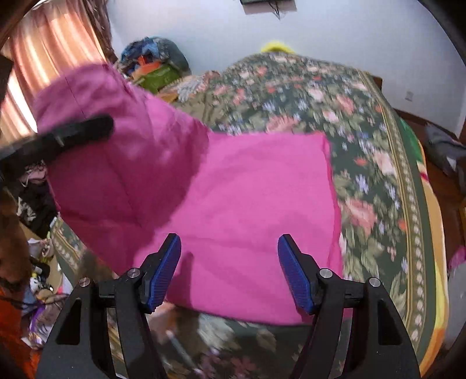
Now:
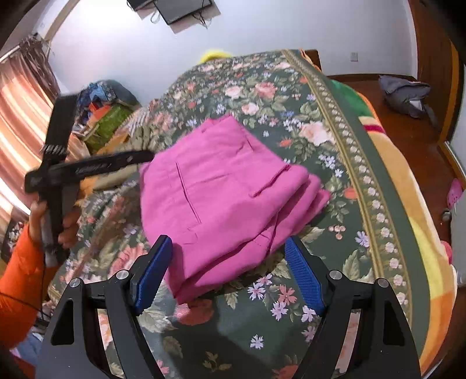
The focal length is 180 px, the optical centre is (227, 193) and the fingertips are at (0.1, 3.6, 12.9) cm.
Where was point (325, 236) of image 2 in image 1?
[384, 254]
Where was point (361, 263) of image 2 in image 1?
[401, 284]
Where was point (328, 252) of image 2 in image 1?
[385, 268]
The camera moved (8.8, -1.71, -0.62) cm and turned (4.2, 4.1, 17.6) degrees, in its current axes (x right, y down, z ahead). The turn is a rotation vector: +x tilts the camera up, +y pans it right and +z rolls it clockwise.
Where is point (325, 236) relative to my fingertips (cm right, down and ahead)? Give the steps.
In image 1: (384, 254)
Lens distortion: too large to triangulate
Estimated depth: about 15.2 cm
Right of the camera: about 9.4 cm
Down from the camera: about 4.1 cm
From the fingertips = (right, down, depth) - fingertips = (9.4, 4.1, 15.2) - (0.1, 3.6, 12.9) = (9.3, 0.5, 2.3) cm
Between the fingers? no
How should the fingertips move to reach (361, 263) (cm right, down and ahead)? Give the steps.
In image 1: (401, 284)
Lens distortion: too large to triangulate
Estimated depth: about 12.5 cm
Right of the camera: about 12.6 cm
Down from the camera: about 6.6 cm
From the fingertips = (right, down, depth) - fingertips = (12.6, 6.6, 12.5) - (0.1, 3.6, 12.9) = (12.5, 3.0, -0.4) cm
Between the fingers? no
